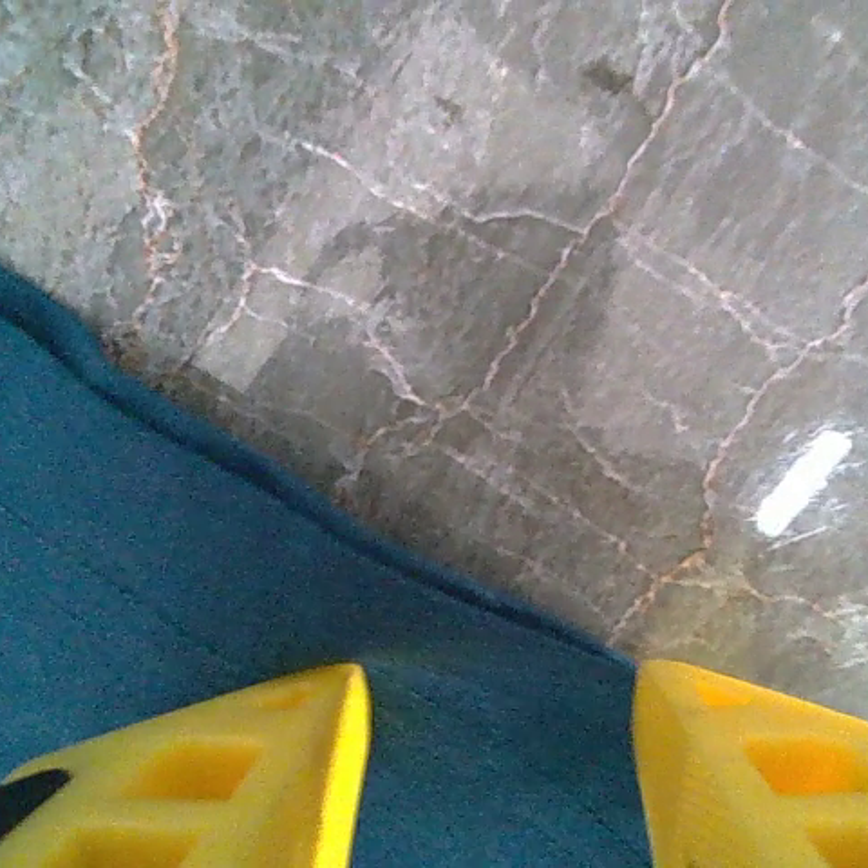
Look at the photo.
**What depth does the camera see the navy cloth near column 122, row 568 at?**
9.0 centimetres

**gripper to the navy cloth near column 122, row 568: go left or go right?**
left

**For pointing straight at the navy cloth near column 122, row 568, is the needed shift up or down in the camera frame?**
up

